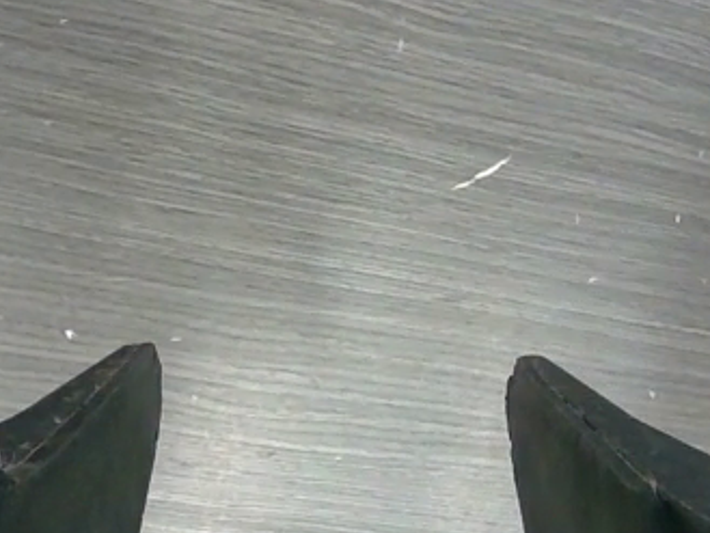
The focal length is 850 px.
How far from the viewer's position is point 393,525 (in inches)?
12.72

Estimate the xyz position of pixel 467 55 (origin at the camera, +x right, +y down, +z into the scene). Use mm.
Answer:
(41, -78, 311)

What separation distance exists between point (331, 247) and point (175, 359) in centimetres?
6.9

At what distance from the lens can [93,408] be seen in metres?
0.111

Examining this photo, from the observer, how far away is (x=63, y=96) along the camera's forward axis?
0.284 metres

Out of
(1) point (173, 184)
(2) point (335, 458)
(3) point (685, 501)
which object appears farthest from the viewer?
(2) point (335, 458)

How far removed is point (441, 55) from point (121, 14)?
114 millimetres

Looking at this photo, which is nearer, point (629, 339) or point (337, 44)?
point (337, 44)

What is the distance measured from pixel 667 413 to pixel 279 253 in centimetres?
17.0

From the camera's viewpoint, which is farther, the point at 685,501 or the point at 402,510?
the point at 402,510

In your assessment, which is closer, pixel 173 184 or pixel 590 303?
pixel 173 184

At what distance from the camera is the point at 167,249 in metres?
0.296

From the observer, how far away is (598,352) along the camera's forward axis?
333 millimetres

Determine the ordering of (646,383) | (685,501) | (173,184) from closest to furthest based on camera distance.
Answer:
(685,501) < (173,184) < (646,383)

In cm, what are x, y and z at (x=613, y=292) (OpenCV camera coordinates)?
(10.1, 1.0, 33.2)

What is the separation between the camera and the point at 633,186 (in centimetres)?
32.9

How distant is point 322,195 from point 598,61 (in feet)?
0.385

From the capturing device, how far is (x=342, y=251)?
1.012ft

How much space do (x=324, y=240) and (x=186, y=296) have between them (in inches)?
2.10

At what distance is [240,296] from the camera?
0.993ft

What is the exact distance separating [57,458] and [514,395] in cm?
7.7

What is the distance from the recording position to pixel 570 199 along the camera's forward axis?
32.4 centimetres

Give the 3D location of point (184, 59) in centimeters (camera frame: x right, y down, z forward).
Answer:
(-5.9, -7.2, 29.1)
